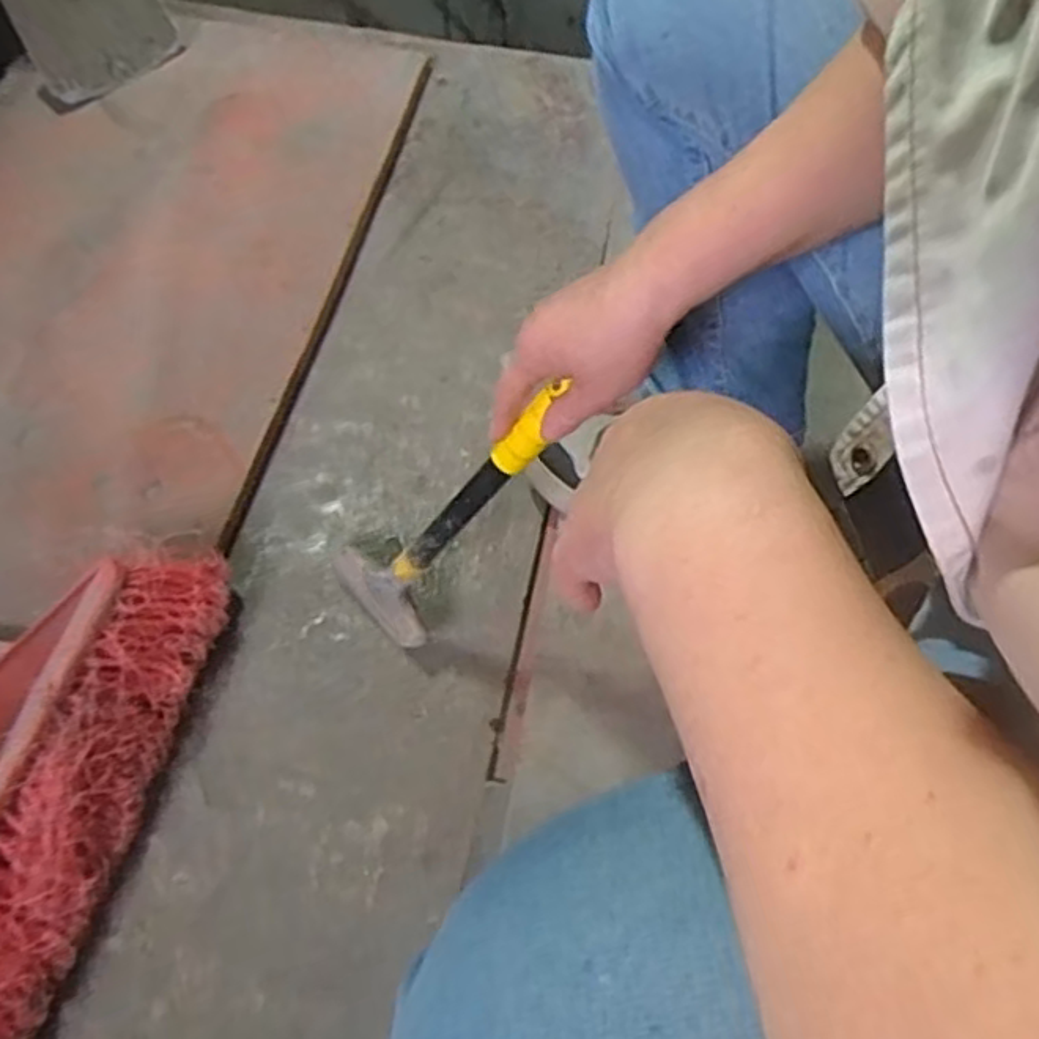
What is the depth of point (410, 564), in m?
0.589
